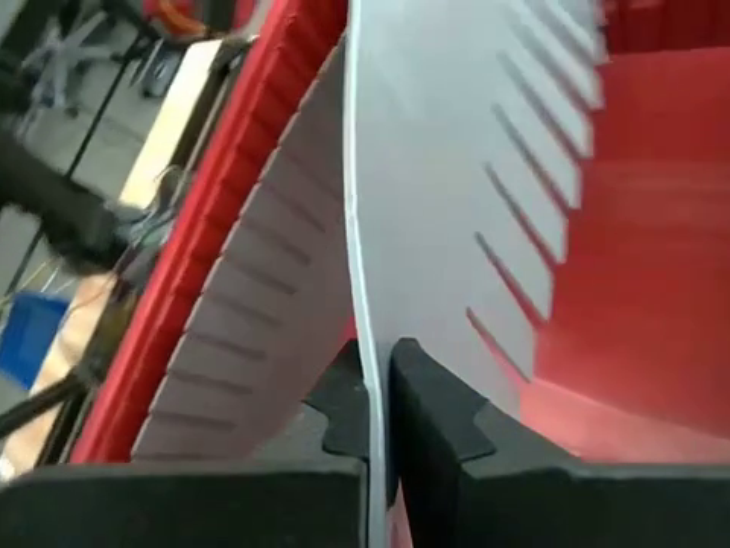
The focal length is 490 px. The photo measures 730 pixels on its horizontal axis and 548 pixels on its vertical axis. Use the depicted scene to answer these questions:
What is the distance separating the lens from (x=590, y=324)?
0.41 metres

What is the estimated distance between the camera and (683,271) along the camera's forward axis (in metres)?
0.38

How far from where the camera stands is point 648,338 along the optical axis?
1.260 ft

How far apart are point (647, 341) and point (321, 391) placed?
1.234ft

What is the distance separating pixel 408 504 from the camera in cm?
8.4

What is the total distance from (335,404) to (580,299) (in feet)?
1.27

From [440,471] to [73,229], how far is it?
1.891 ft

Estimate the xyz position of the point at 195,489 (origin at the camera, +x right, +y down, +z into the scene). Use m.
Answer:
(-0.012, 0.016, 0.035)

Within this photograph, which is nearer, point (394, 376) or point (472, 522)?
point (472, 522)

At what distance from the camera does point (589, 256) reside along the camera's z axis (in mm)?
423

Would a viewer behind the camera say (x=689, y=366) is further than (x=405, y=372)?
Yes

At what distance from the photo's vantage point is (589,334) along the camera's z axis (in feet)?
1.33

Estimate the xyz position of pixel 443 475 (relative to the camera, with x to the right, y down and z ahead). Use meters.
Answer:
(0.010, 0.026, 0.065)

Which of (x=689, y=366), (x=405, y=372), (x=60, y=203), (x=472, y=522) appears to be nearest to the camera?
(x=472, y=522)

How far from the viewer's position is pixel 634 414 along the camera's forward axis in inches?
14.73

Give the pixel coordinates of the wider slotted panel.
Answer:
(364, 343)

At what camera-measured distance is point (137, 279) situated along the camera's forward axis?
628 millimetres

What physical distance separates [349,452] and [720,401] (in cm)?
38.8
